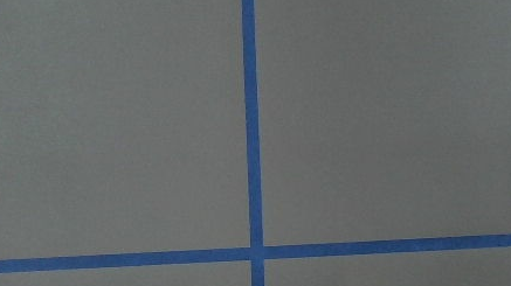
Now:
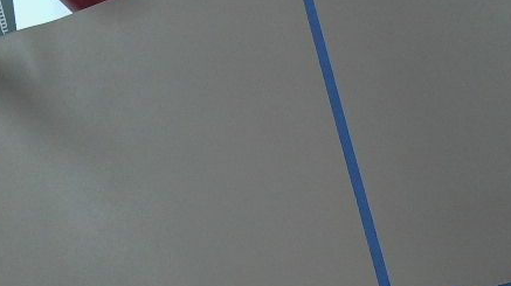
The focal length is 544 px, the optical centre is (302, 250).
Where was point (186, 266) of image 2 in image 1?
[24, 146]
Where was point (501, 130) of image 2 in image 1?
[421, 69]
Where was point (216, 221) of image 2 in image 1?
[73, 99]
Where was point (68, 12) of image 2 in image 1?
out of view
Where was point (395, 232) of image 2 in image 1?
[281, 158]
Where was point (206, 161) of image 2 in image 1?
[75, 25]
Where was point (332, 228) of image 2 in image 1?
[210, 137]
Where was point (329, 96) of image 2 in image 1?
out of view
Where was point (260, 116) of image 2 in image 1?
out of view
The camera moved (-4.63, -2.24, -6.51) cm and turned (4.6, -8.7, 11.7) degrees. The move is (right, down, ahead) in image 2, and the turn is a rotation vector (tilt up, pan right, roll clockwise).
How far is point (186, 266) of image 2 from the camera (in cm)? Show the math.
Match in image 1: (24, 146)
Lens distortion: small
With the camera's turn undone = (24, 146) rotated by (-4.6, 8.7, -11.7) degrees = (113, 242)
Parallax in x = 113 - 186 = -73 px
Pixels from centre = 113 - 302 = -189 px
Depth = (focal length * move right - pixels from centre * move ahead) / parallax = (544 * (-4.63) - (-189) * (-6.51)) / (-73) = (-2518.72 - 1230.39) / (-73) = -3749.11 / (-73) = 51.4 cm
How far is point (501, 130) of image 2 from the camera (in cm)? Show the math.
Match in image 1: (421, 69)
Lens distortion: small
With the camera's turn undone = (421, 69) rotated by (-4.6, 8.7, -11.7) degrees = (470, 81)
Parallax in y = 81 - 130 = -49 px
Pixels from centre = 81 - 250 = -169 px
Depth = (focal length * move down - pixels from centre * move ahead) / parallax = (544 * (-2.24) - (-169) * (-6.51)) / (-49) = (-1218.56 - 1100.19) / (-49) = -2318.75 / (-49) = 47.3 cm
